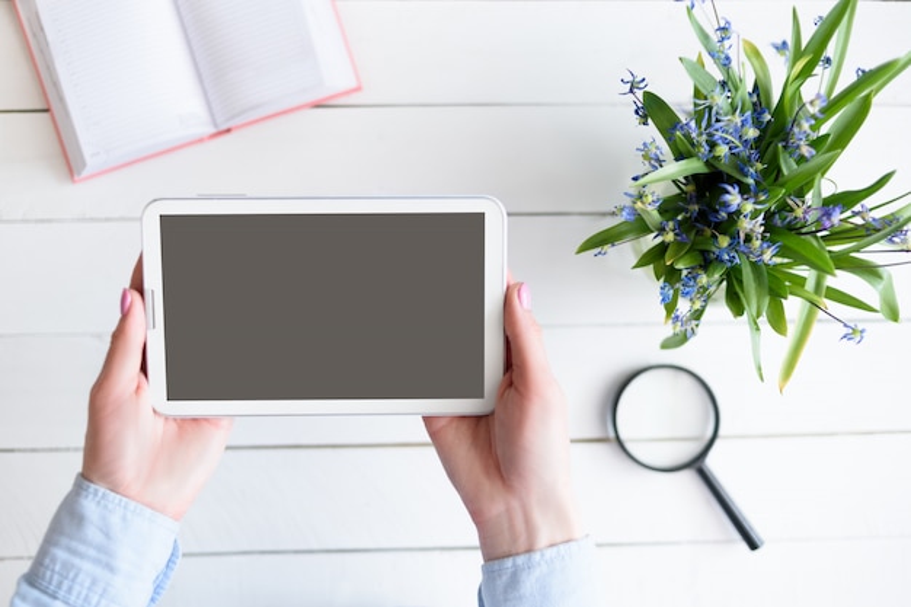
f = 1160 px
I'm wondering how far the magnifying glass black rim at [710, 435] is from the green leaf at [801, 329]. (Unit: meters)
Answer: 0.136
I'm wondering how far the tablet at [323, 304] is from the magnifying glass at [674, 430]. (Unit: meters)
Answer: 0.256
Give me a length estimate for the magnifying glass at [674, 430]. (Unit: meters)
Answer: 0.137
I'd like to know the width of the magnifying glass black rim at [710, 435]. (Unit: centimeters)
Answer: 6.8
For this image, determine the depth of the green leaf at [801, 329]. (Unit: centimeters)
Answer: 63.2
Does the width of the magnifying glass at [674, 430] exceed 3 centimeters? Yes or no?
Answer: Yes.
